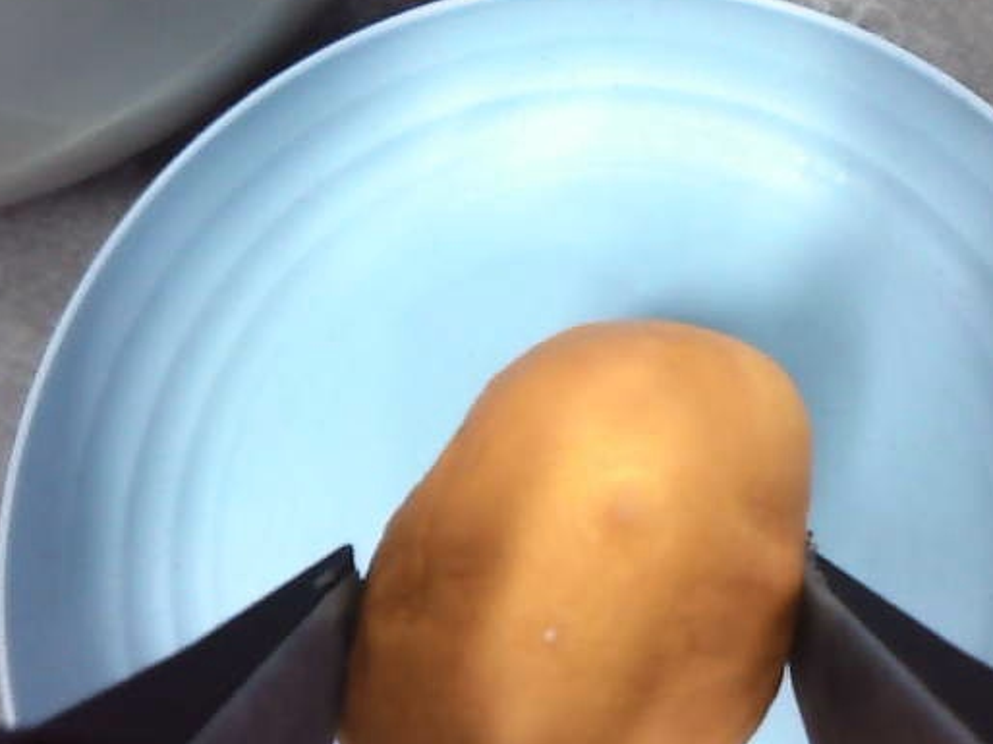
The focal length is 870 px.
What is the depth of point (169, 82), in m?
0.147
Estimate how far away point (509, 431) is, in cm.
11.2
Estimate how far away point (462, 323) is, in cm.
17.1
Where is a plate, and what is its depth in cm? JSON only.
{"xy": [576, 151], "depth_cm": 17.1}
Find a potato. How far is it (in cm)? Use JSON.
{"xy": [588, 557], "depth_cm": 10.1}
